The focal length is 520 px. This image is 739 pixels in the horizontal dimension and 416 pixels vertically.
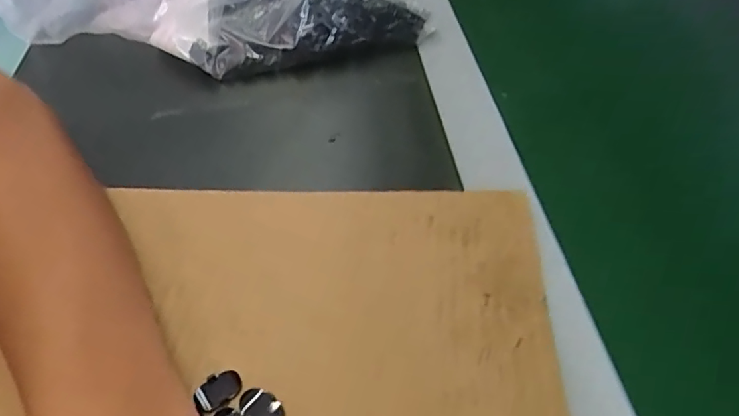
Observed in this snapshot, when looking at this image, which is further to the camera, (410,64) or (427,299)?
(410,64)

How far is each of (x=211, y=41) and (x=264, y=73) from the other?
0.145ft

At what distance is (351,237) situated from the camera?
277 millimetres

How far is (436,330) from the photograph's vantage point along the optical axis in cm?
24.1

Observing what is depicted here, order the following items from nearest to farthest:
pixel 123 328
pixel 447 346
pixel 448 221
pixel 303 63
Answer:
1. pixel 123 328
2. pixel 447 346
3. pixel 448 221
4. pixel 303 63

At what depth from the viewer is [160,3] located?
15.66 inches

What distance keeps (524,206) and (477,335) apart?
0.260ft

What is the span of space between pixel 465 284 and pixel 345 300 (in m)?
0.059

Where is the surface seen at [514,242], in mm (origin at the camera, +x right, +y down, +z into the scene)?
(74, 18, 268)

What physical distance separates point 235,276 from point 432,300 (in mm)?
103

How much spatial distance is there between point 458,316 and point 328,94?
0.205 meters

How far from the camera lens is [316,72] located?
0.378 meters

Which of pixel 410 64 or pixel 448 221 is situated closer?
pixel 448 221

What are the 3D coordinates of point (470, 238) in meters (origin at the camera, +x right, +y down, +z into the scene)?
(0.051, 0.015, 0.264)

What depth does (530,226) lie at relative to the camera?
27.3 cm

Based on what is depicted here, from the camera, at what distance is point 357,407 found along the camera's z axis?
8.71 inches

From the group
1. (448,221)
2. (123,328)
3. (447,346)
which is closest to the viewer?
(123,328)

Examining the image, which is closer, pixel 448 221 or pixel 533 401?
pixel 533 401

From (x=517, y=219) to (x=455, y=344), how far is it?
0.078m

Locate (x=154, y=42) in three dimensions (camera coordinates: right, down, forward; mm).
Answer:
(-160, -124, 389)

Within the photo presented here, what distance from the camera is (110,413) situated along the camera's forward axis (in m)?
0.170

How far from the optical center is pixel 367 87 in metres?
0.377

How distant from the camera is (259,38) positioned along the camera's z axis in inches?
14.74
